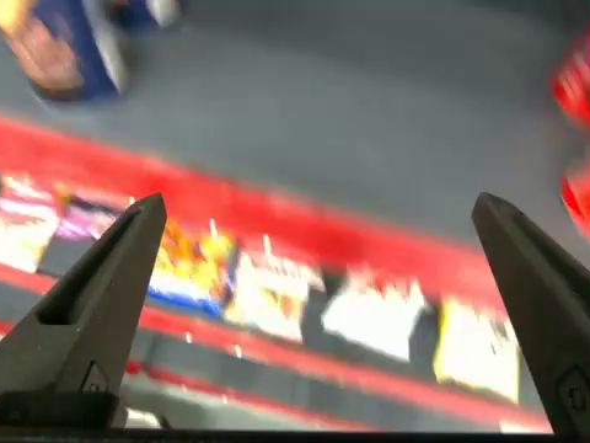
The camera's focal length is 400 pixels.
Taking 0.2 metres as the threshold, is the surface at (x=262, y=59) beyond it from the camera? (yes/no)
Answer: Yes
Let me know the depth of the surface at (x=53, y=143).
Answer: 0.273 metres from the camera.
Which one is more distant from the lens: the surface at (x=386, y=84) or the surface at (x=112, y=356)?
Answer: The surface at (x=386, y=84) is further.
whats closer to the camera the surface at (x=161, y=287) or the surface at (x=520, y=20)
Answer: Pretty sure it's the surface at (x=520, y=20).
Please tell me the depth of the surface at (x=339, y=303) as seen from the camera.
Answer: Looks like 0.670 metres.
